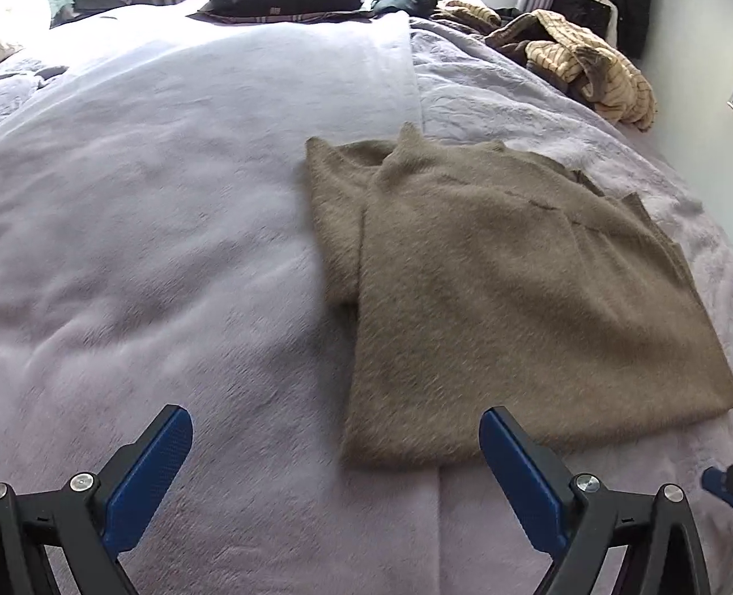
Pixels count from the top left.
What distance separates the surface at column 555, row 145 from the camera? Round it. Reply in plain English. The distance from the camera to the surface at column 555, row 145 is 37 centimetres.
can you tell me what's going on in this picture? a gripper with two fingers is over a soft pale bedspread with a brown piece of clothing folded on it, and more clothes are piled at the back.
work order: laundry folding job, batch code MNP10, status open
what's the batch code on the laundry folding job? the batch code is MNP10.
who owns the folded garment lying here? i can't tell who owns it from a photo.
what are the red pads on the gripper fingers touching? the pads are blue, not red, and they don't seem to be touching anything
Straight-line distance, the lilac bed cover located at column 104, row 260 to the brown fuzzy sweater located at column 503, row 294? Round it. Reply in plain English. distance from the lilac bed cover located at column 104, row 260 to the brown fuzzy sweater located at column 503, row 294 is roughly 24 centimetres
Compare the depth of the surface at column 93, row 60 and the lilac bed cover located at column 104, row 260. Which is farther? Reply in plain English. Of the surface at column 93, row 60 and the lilac bed cover located at column 104, row 260, the more remote from the camera is the surface at column 93, row 60.
